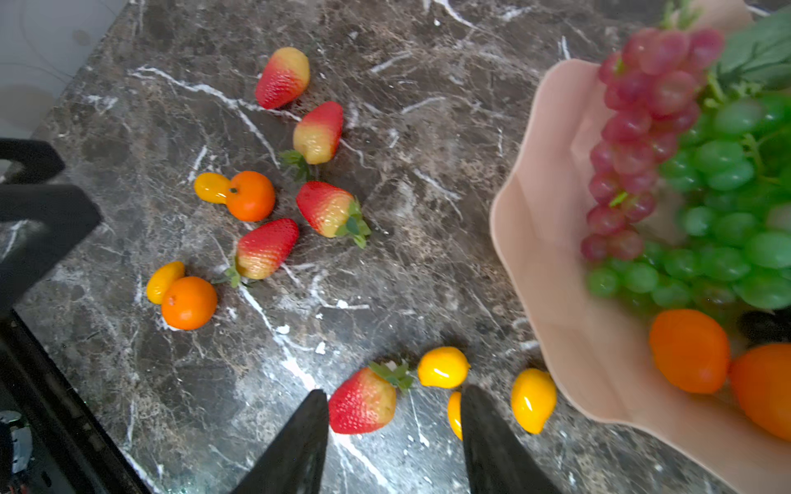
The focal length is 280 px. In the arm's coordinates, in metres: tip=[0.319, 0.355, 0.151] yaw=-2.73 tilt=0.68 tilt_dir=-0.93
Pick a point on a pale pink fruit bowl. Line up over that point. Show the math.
Pale pink fruit bowl: pixel (594, 340)
Where the gripper would land: (422, 342)
Error right in the image: about 0.116 m
Error up in the image: about 0.007 m
Image right, in the arm's axes = (cos(yaw), sin(yaw)) = (cos(-2.73), sin(-2.73)) = (-0.916, -0.400)
Image up, in the arm's axes = (-sin(yaw), cos(yaw)) = (0.400, -0.916)
Move = error right * image right + error up * image up = 0.116 * (-0.916, -0.400) + 0.007 * (0.400, -0.916) = (-0.103, -0.053) m
Target = tip + move = (0.319, 0.355) + (-0.103, -0.053) = (0.216, 0.302) m
Length of the move = sqrt((-0.103)^2 + (-0.053)^2) = 0.116 m
Already lined up (within 0.02 m)? 0.116 >= 0.02, so no
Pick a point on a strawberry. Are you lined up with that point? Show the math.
Strawberry: pixel (284, 79)
Where the gripper would land: (422, 342)
Error right in the image: about -0.120 m
Error up in the image: about 0.218 m
Image right, in the arm's axes = (cos(yaw), sin(yaw)) = (cos(-2.73), sin(-2.73)) = (-0.916, -0.400)
Image up, in the arm's axes = (-sin(yaw), cos(yaw)) = (0.400, -0.916)
Move = error right * image right + error up * image up = -0.120 * (-0.916, -0.400) + 0.218 * (0.400, -0.916) = (0.197, -0.152) m
Target = tip + move = (0.319, 0.355) + (0.197, -0.152) = (0.516, 0.203) m
Length of the move = sqrt(0.197^2 + (-0.152)^2) = 0.249 m
Lined up (within 0.02 m)? 0.249 >= 0.02, so no
